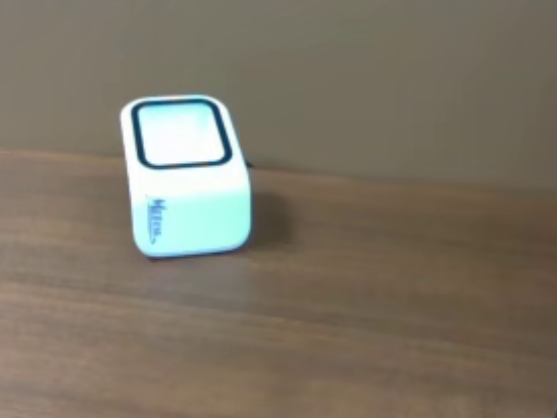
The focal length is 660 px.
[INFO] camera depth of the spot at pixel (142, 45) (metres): 0.596
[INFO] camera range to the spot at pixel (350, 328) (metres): 0.422
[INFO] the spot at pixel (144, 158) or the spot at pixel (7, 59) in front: spot at pixel (144, 158)
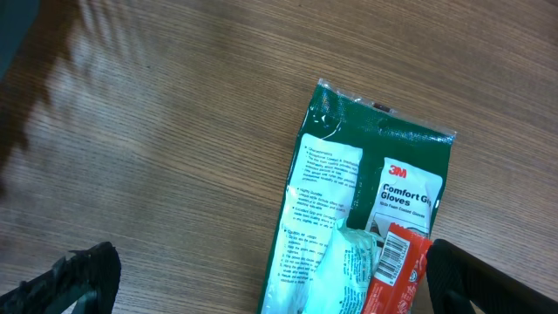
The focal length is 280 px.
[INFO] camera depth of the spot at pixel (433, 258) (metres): 0.084
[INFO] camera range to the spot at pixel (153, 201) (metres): 0.217
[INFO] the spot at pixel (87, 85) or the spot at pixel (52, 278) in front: spot at pixel (52, 278)
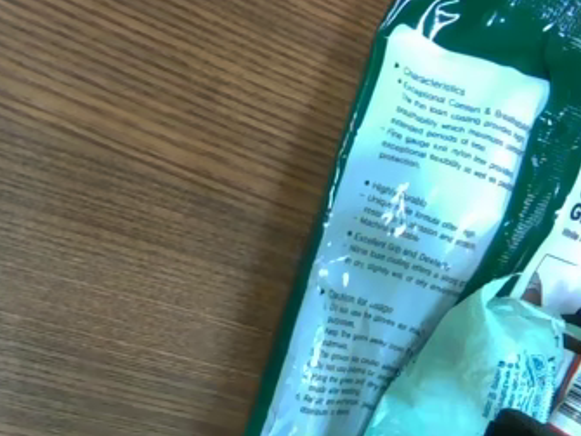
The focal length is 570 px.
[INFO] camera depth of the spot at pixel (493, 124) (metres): 0.178
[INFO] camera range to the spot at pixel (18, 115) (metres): 0.145
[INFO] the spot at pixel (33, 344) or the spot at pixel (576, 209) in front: spot at pixel (33, 344)
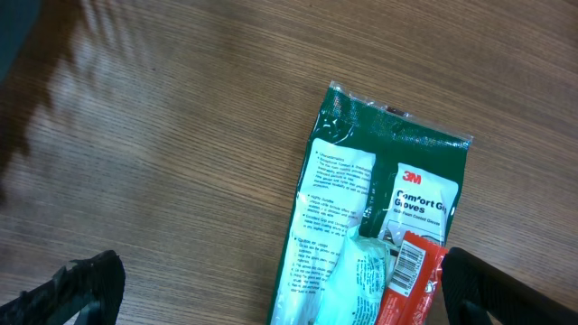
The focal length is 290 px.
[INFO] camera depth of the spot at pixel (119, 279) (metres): 0.087
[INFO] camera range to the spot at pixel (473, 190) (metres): 0.259
